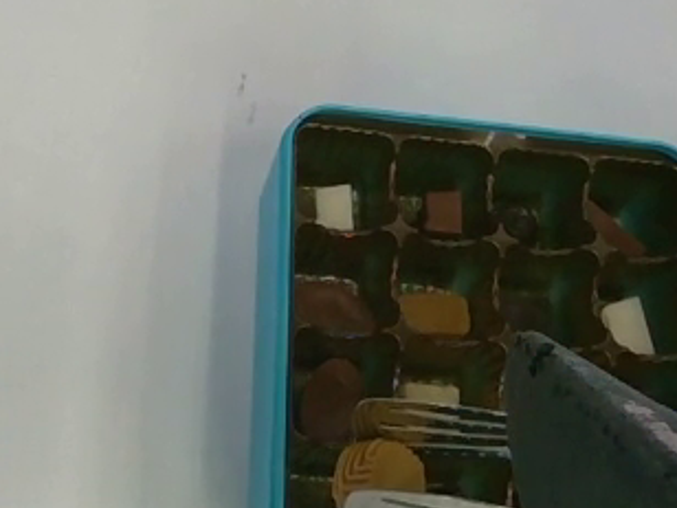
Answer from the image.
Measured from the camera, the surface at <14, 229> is 0.396 metres away.
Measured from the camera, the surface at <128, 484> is 0.368 metres away.
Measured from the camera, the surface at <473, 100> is 0.475 metres away.
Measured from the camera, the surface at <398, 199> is 0.408 metres away.
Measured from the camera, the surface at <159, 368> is 0.388 metres away.
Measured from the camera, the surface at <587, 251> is 0.404 metres away.
